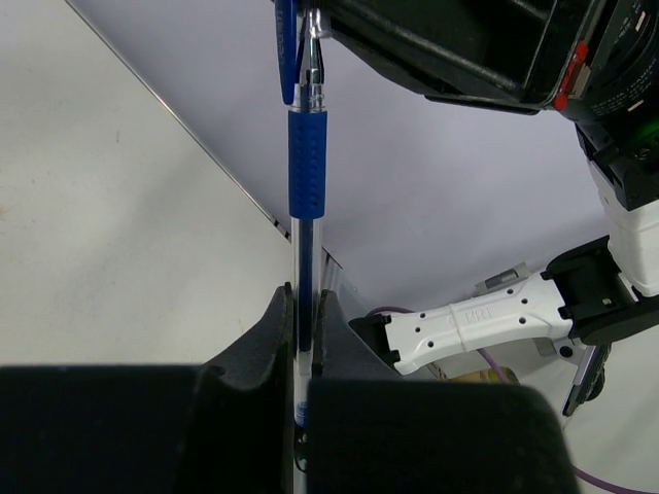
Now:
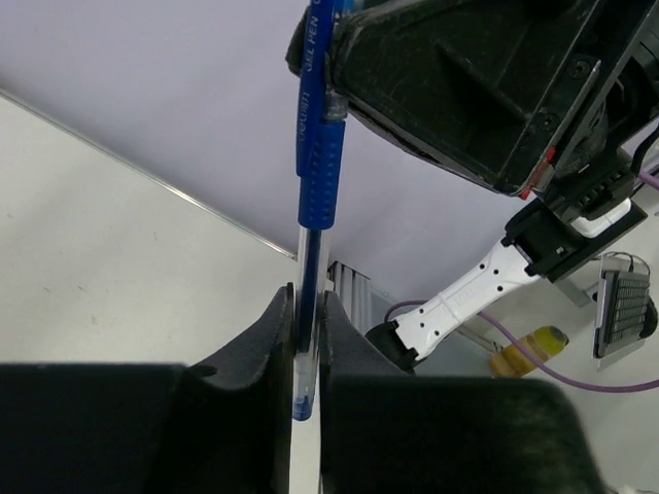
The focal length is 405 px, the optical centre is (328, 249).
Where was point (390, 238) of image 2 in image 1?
[381, 230]
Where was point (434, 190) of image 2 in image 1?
[446, 193]
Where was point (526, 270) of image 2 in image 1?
[560, 310]
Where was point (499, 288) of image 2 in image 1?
[522, 320]
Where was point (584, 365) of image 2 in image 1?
hidden
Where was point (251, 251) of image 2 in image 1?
[228, 196]
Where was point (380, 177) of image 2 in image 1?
[396, 159]
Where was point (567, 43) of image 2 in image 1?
out of view
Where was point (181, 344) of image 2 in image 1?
[118, 280]
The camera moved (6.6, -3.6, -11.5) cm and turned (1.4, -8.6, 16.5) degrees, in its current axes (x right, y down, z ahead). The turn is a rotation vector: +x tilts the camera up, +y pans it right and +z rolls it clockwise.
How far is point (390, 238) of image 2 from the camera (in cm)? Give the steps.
In image 1: (381, 230)
Lens distortion: small
Without the rotation = (381, 230) rotated by (-1.4, 8.6, -16.5) degrees = (437, 216)
Shift in x = 437 - 390 = 47 px
Pixels from centre = 437 - 328 = 109 px
Depth = (focal length * move right - pixels from centre * move ahead) / shift = (405 * 6.6 - 109 * (-11.5)) / 47 = (2673 - (-1253.5)) / 47 = 3926.5 / 47 = 83.5 cm
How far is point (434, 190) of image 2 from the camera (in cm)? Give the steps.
In image 1: (446, 193)
Lens distortion: small
Without the rotation = (446, 193) rotated by (-1.4, 8.6, -16.5) degrees = (493, 159)
Shift in x = 493 - 434 = 59 px
Pixels from centre = 493 - 328 = 165 px
Depth = (focal length * move right - pixels from centre * move ahead) / shift = (405 * 6.6 - 165 * (-11.5)) / 59 = (2673 - (-1897.5)) / 59 = 4570.5 / 59 = 77.5 cm
